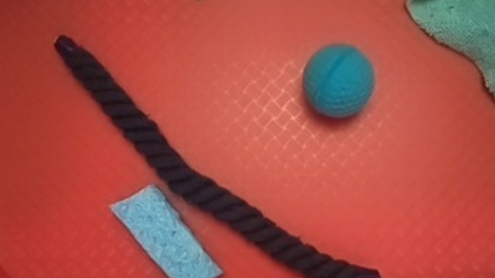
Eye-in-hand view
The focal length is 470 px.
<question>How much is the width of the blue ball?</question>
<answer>roughly 0.039 m</answer>
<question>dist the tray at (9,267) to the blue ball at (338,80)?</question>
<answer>It's about 0.224 m.</answer>
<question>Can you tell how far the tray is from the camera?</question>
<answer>0.277 m.</answer>
